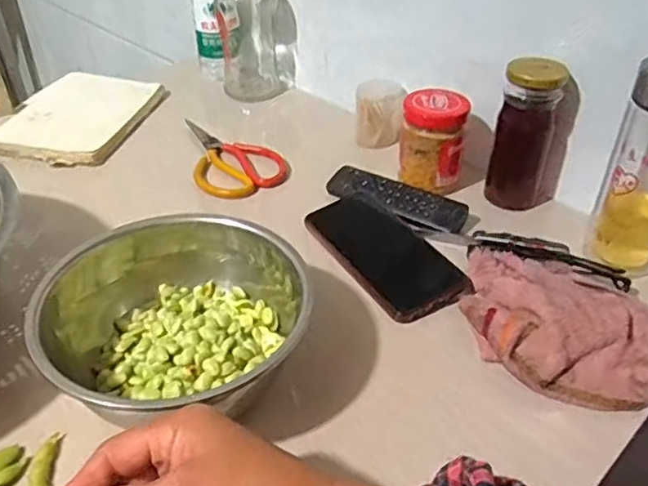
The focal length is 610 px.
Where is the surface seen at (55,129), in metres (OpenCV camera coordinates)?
(-0.337, -0.143, 0.768)

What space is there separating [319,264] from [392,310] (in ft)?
0.319

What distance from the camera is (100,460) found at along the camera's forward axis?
12.18 inches

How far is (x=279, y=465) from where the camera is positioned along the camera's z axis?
293mm

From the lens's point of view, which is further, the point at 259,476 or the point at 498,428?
the point at 498,428

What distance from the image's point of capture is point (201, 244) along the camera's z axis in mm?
529

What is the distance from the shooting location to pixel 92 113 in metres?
0.798

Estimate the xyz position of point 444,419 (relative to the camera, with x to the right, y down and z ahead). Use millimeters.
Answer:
(85, 124, 432)

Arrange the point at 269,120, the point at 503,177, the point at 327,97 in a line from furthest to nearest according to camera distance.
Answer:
1. the point at 269,120
2. the point at 327,97
3. the point at 503,177

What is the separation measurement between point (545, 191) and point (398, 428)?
0.330m

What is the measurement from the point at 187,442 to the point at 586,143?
519mm

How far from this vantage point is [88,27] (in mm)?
1267

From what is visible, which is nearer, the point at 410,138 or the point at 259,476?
the point at 259,476

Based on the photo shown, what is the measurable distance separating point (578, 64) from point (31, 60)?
1472mm

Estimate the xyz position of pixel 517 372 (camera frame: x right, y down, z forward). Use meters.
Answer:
(0.144, 0.096, 0.458)

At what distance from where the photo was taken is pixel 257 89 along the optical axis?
0.879 metres

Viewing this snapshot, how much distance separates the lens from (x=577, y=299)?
18.68 inches

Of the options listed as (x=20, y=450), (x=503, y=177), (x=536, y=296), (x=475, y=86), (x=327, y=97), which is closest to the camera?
(x=20, y=450)

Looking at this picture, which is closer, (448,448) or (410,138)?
(448,448)

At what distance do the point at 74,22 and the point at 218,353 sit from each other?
3.695 ft

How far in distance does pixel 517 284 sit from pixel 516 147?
173mm

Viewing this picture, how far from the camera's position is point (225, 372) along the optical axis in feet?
1.380

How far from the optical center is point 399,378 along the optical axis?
46.4 cm
